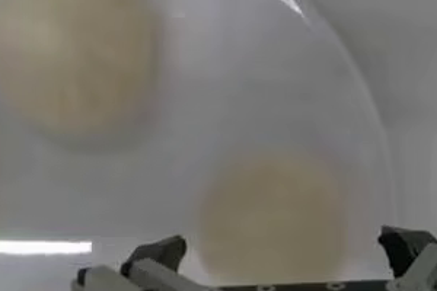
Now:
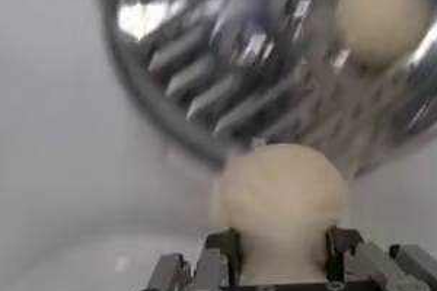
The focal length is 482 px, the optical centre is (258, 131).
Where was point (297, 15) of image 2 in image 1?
out of view
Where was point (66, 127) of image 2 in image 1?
out of view
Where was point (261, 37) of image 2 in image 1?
out of view
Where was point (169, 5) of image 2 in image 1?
out of view
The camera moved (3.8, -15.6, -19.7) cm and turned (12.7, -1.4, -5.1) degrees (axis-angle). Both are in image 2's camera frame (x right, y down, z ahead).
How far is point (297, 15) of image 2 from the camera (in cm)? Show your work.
In image 1: out of view, so can't triangulate
Depth by eye ≈ 40.5 cm
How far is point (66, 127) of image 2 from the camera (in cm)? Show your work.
In image 1: out of view, so can't triangulate
Depth by eye ≈ 48.5 cm
